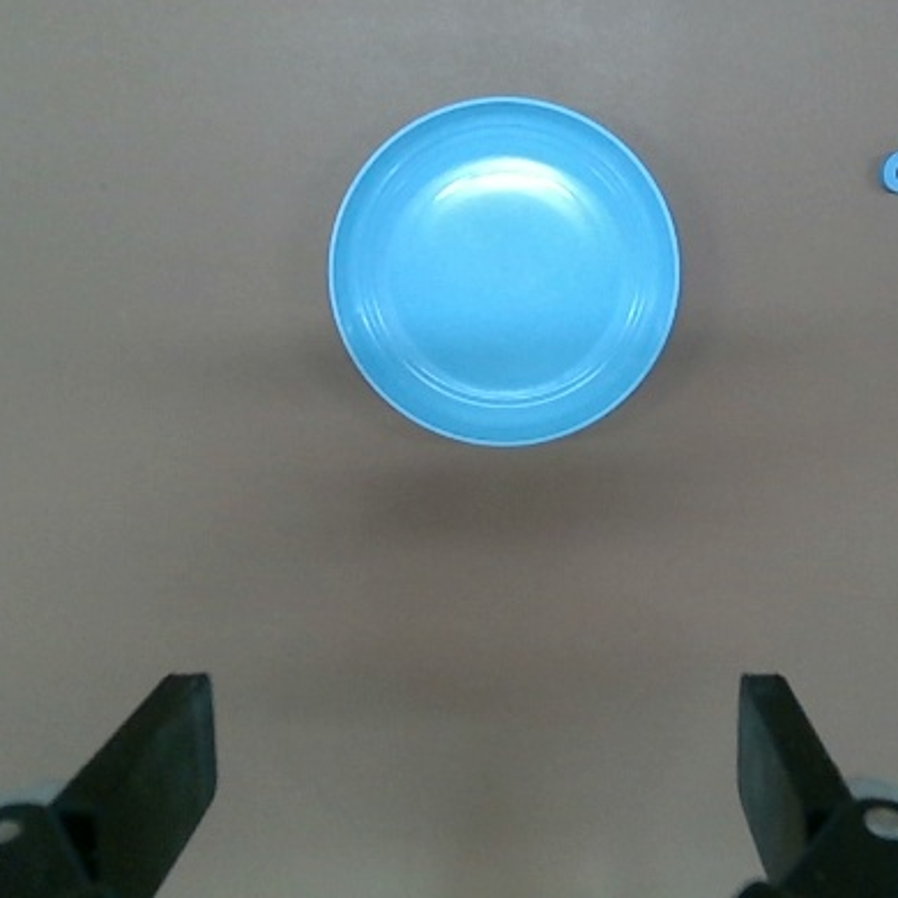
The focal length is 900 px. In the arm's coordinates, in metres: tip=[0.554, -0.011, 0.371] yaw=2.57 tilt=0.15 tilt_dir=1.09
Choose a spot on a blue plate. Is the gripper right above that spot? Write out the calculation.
Blue plate: at (505, 265)
Going straight down, the gripper lands at: (507, 313)
Offset right in the image ≈ 0.000 m
Offset up in the image ≈ 0.027 m
Image right, in the arm's axes = (cos(yaw), sin(yaw)) = (cos(2.57), sin(2.57)) = (-0.841, 0.541)
Image up, in the arm's axes = (-sin(yaw), cos(yaw)) = (-0.541, -0.841)
Move = offset right × image right + offset up × image up = 0.000 × (-0.841, 0.541) + 0.027 × (-0.541, -0.841) = (-0.015, -0.023) m
Goal = tip + move = (0.554, -0.011) + (-0.015, -0.023) = (0.539, -0.034) m
Distance to move = √((-0.015)² + (-0.023)²) = 0.027 m
Lined up (within 0.02 m)? 0.027 ≥ 0.02, so no
